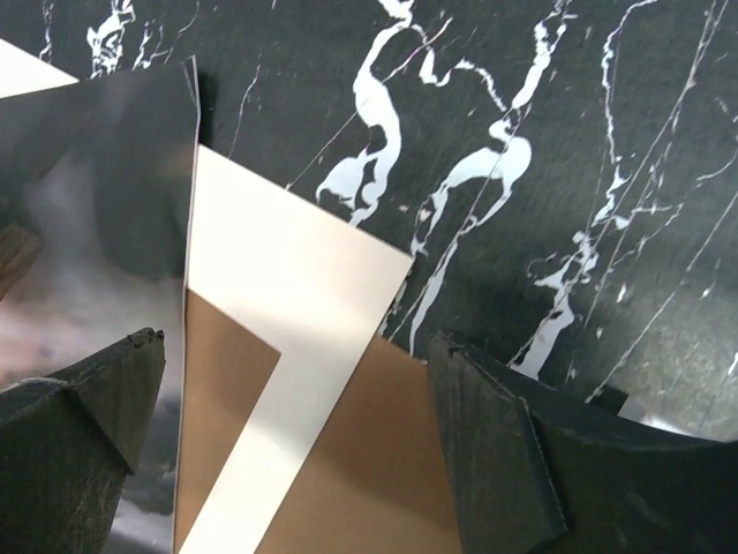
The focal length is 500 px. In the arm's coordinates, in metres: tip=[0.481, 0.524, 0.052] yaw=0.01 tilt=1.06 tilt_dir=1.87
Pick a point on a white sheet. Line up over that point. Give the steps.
White sheet: at (301, 277)
Where the gripper would land: (324, 341)
Offset right in the picture ≈ -0.008 m
Offset up in the picture ≈ 0.022 m
Picture right, in the arm's axes = (cos(yaw), sin(yaw)) = (cos(0.01), sin(0.01)) = (1.000, 0.010)
Picture up, in the arm's axes = (-sin(yaw), cos(yaw)) = (-0.010, 1.000)
Move = offset right * picture right + offset up * picture up = -0.008 * (1.000, 0.010) + 0.022 * (-0.010, 1.000) = (-0.008, 0.022) m
New position = tip + move = (0.481, 0.524) + (-0.008, 0.022) = (0.473, 0.546) m
Distance to move = sqrt((-0.008)^2 + 0.022^2) = 0.023 m
Lined up before moving (within 0.02 m)? 0.023 >= 0.02, so no
